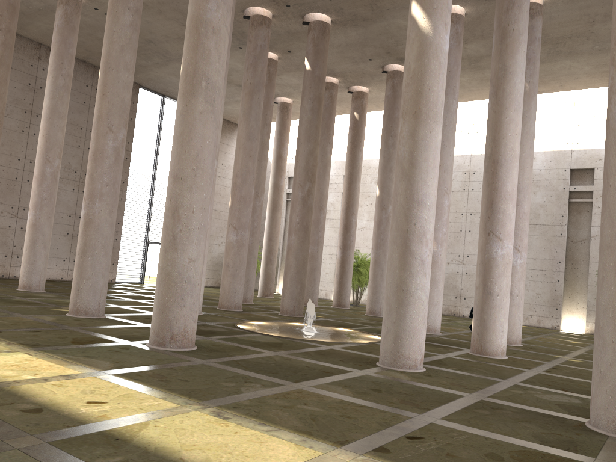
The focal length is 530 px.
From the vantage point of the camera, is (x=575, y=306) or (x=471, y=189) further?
(x=471, y=189)

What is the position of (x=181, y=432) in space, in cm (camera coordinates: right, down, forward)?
(-116, 184, 489)

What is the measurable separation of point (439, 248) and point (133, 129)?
18350mm

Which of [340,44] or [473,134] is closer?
[340,44]

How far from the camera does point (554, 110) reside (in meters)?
25.1

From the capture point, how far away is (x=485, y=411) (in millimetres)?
6859

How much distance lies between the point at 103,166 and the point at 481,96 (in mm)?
18662

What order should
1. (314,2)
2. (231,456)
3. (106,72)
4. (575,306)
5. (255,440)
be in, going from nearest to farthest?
(231,456) → (255,440) → (106,72) → (314,2) → (575,306)

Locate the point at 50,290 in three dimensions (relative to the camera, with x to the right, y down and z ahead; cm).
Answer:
(-920, 211, 1904)

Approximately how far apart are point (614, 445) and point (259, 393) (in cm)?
407

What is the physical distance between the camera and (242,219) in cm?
1813

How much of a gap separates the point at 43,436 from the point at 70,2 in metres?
18.2

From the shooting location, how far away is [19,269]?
23.4 meters

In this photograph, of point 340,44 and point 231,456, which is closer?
point 231,456

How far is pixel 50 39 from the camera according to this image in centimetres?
2324

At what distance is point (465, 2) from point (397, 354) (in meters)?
12.5

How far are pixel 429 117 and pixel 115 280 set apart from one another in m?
21.9

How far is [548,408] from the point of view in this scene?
293 inches

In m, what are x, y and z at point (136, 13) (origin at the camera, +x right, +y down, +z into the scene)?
(-4.21, -5.35, 13.12)

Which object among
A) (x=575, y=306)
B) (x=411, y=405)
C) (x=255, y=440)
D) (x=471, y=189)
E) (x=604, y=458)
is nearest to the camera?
(x=255, y=440)

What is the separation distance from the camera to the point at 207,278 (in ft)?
107

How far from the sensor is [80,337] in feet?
31.2

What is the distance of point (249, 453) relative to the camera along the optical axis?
4513mm
